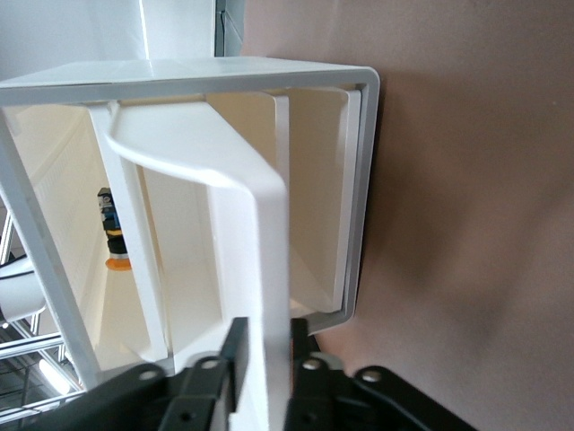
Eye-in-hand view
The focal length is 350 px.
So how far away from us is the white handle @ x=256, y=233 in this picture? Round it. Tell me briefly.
Depth: 13 centimeters.
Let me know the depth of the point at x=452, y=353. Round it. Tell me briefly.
Looks like 27 centimeters.
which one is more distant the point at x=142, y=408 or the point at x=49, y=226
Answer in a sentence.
The point at x=49, y=226 is farther.
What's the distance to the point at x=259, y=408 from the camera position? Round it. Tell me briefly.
16 centimeters.
